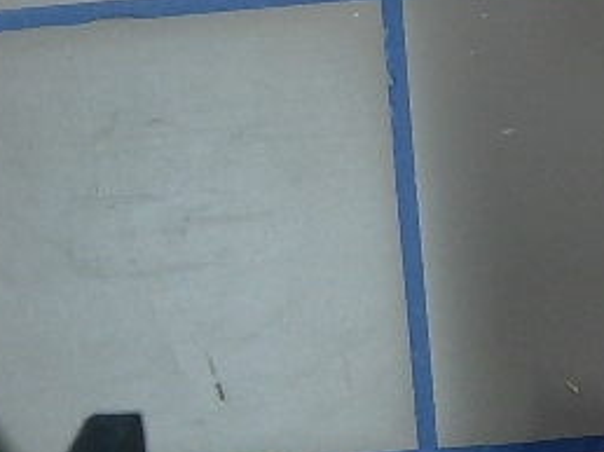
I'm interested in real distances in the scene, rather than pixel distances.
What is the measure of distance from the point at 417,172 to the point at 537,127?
0.201 ft

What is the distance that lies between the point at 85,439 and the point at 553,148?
1.342 ft

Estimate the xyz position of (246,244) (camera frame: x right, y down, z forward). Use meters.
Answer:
(-0.026, 0.009, 0.542)

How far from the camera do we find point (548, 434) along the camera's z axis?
1.811 feet

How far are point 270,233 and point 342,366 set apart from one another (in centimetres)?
7.7

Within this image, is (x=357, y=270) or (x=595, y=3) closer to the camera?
(x=595, y=3)

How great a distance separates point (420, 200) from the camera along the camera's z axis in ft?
1.74

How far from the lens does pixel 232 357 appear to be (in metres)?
0.56

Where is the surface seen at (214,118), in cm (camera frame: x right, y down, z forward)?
(-4.2, -5.2, 52.8)

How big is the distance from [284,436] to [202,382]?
0.163 feet

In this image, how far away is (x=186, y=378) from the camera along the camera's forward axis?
56.2cm

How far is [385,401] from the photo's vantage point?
555mm

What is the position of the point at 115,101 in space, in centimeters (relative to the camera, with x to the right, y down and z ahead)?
(-8.8, -6.0, 53.1)

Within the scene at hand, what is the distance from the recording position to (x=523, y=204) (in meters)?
0.53

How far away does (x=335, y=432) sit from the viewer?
0.56 meters

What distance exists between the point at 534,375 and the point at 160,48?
0.24m

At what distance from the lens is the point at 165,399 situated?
56.5cm

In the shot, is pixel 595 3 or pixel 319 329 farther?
pixel 319 329

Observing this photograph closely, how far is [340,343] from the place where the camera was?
1.804 ft

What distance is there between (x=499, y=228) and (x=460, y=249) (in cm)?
2.2
